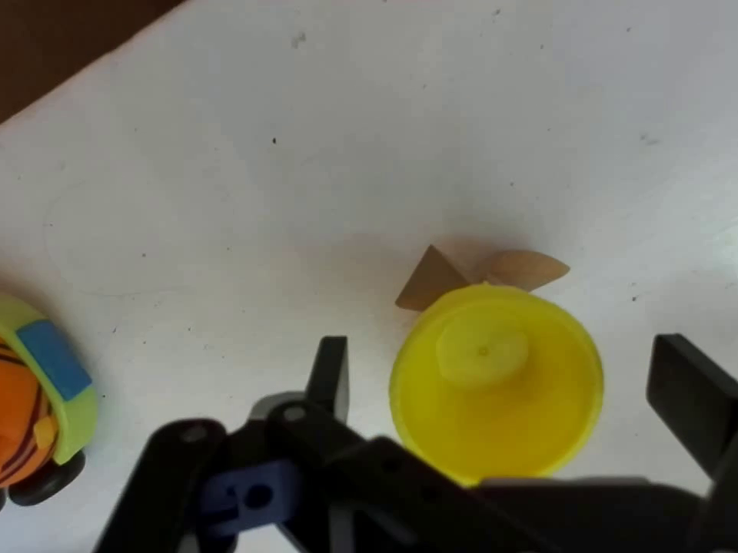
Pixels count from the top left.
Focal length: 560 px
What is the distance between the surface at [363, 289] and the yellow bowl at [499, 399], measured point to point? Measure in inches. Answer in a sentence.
I'd say 2.9 inches.
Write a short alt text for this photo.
A robot gripper is positioned around a yellow cup on a scuffed white surface.
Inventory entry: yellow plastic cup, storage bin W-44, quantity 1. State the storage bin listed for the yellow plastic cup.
The yellow plastic cup is listed in storage bin W-44.
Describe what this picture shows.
Seen from above, a black gripper has its jaws on either side of a yellow cup on a marked white surface, with two small brown pieces beside the cup and part of a colourful toy at the left edge.
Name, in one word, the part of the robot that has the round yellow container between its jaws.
Gripper
